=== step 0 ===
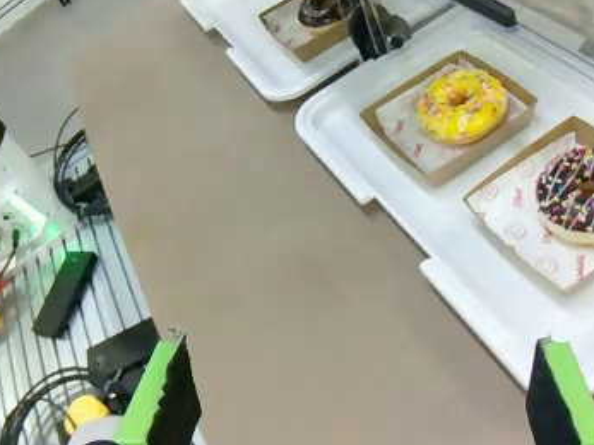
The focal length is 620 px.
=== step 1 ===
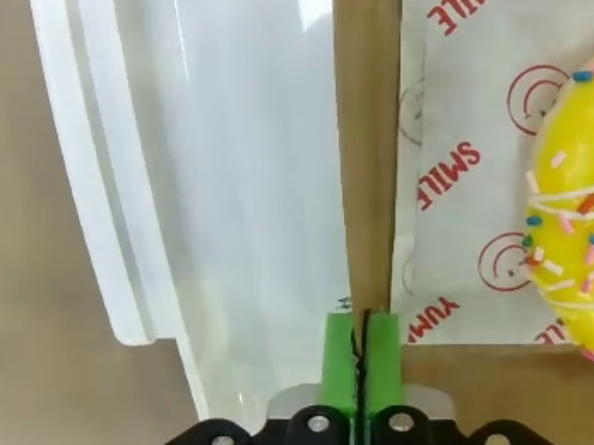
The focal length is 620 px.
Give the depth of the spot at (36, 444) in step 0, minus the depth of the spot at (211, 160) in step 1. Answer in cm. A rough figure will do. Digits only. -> 62
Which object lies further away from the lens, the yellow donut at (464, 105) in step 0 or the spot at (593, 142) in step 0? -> yellow donut at (464, 105) in step 0
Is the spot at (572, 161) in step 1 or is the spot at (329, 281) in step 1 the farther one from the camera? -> spot at (329, 281) in step 1
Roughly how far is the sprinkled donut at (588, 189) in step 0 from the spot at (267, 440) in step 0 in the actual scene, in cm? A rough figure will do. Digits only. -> 34
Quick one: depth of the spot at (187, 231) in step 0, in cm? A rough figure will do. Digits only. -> 70
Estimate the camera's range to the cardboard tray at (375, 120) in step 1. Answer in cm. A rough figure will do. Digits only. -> 14
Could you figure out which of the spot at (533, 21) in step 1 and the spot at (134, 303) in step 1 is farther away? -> spot at (134, 303) in step 1
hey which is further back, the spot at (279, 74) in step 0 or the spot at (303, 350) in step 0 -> spot at (279, 74) in step 0
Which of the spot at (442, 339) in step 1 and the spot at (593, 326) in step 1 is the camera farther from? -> spot at (442, 339) in step 1
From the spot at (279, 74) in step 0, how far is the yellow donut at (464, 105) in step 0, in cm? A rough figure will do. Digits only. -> 29
